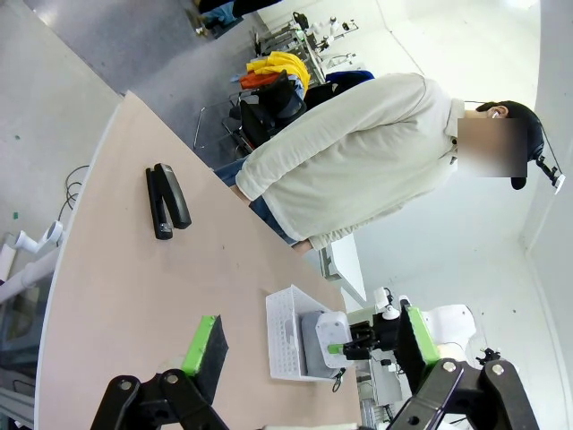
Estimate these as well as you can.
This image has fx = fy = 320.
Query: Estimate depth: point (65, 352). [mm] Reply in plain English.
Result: In camera coordinates, point (65, 352) has a depth of 280 mm.
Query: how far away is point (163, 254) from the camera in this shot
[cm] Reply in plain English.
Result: From the viewpoint of this photo, point (163, 254) is 48.8 cm away.
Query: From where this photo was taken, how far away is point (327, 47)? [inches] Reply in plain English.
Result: The depth of point (327, 47) is 152.7 in.
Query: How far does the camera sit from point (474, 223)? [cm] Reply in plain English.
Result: The distance from the camera to point (474, 223) is 272.8 cm.
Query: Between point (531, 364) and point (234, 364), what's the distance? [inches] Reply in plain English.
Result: Taking depth into account, point (531, 364) and point (234, 364) are 113.1 in apart.
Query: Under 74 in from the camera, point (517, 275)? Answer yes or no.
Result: No
